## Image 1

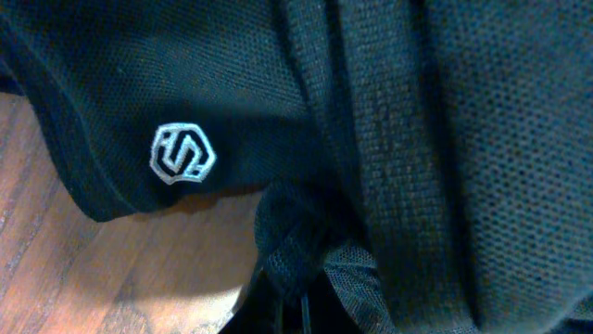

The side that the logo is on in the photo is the left.
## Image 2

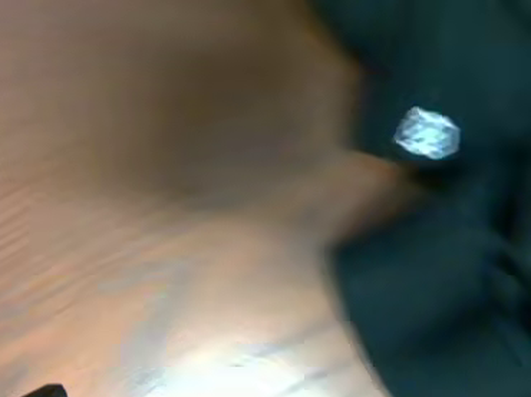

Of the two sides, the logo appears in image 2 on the right.
